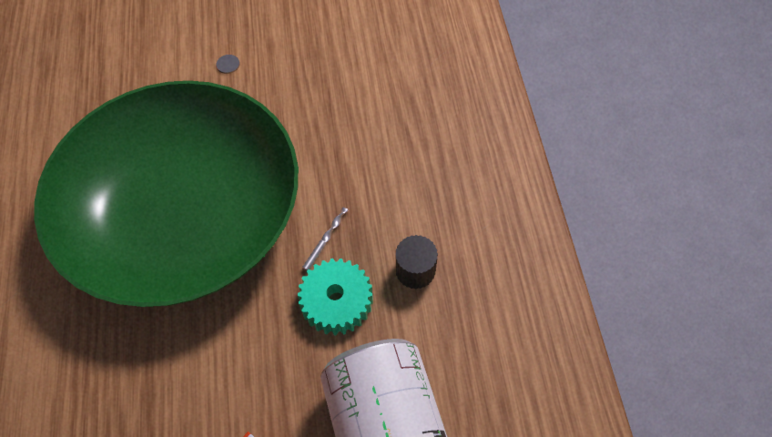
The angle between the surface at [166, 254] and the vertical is 88°.
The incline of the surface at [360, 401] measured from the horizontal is 24°.
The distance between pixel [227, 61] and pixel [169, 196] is 0.142 metres.
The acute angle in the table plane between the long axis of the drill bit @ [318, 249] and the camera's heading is 30°.
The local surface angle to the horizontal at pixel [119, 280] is 38°.
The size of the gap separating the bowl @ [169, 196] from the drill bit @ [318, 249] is 0.031 metres.
